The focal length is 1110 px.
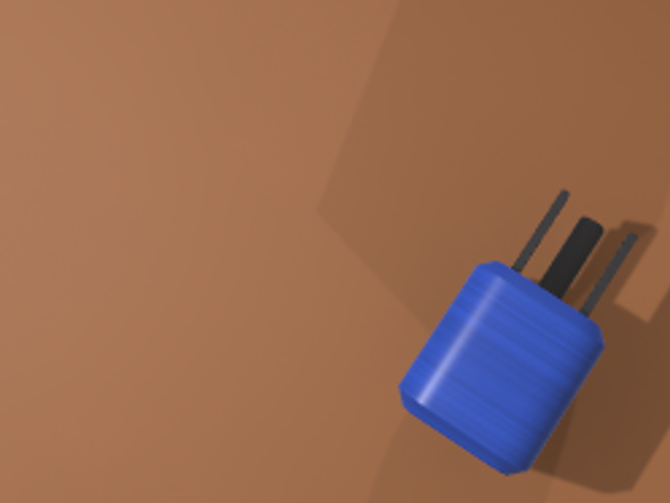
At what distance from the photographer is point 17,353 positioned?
0.206 m

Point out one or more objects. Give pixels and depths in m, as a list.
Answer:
- plug (512, 351): 0.165 m

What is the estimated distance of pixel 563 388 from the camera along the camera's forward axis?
0.165m

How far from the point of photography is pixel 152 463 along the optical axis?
0.658 feet

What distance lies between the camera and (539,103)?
19.6 cm

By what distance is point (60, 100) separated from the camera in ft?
0.687
